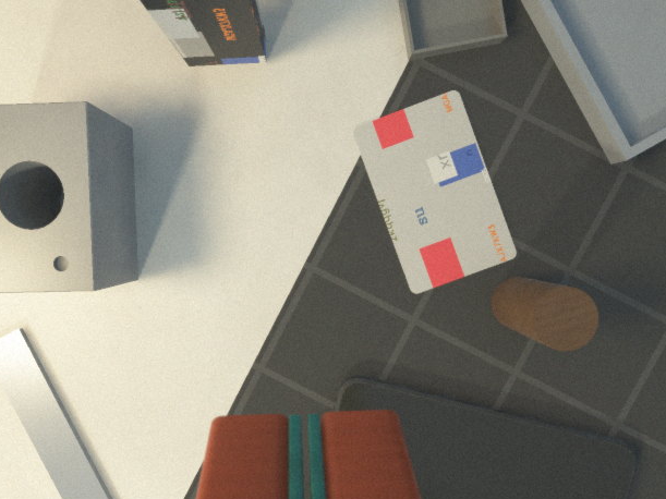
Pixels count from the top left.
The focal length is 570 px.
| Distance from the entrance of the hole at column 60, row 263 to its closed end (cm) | 0.3 |
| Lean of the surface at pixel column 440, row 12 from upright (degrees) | 90 |
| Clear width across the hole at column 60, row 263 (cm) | 0.6 |
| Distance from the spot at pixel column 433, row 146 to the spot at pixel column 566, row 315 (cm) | 10.0 |
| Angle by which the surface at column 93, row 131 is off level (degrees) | 89 |
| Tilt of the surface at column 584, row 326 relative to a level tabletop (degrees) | 0 |
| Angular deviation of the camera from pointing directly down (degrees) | 2 |
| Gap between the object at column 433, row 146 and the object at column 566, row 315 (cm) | 0.9 |
